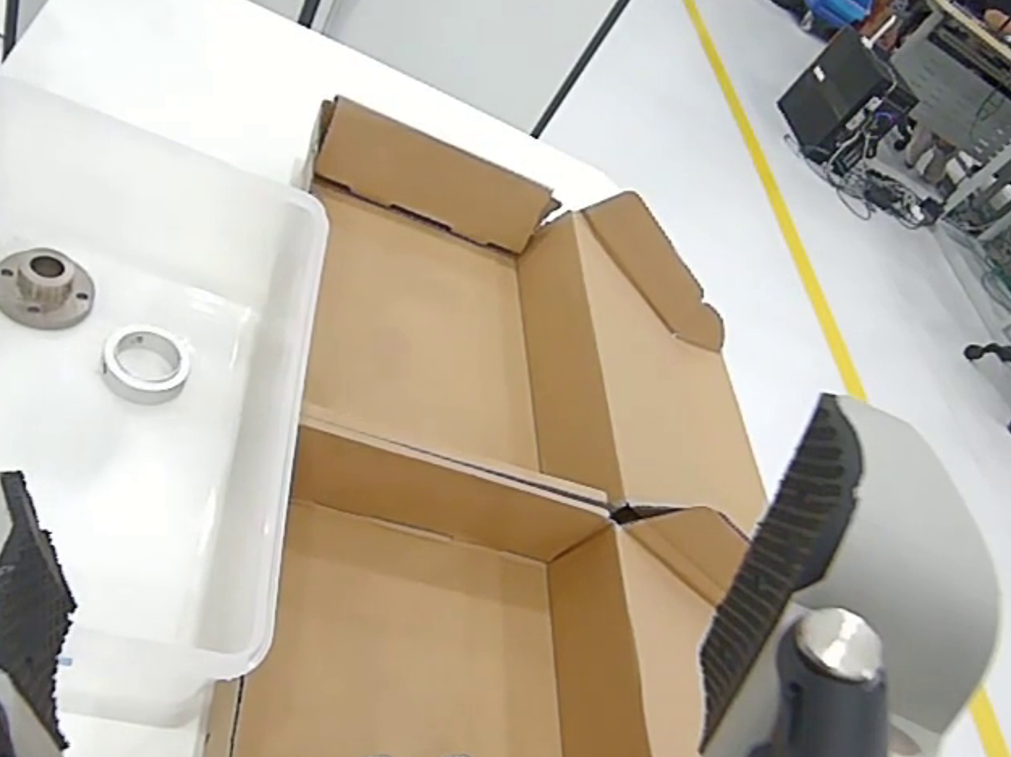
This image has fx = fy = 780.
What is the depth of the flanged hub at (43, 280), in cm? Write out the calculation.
True span ≈ 4.7 cm
Endpoints: (43, 249), (43, 329)
Span in pixels = 329 − 249 = 80 px
Distance from the camera = focal length × true span ÷ span in pixels = 780 × 4.7 ÷ 80 = 45.8 cm
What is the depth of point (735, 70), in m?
3.874
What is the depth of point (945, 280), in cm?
349.8
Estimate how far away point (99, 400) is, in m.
0.440
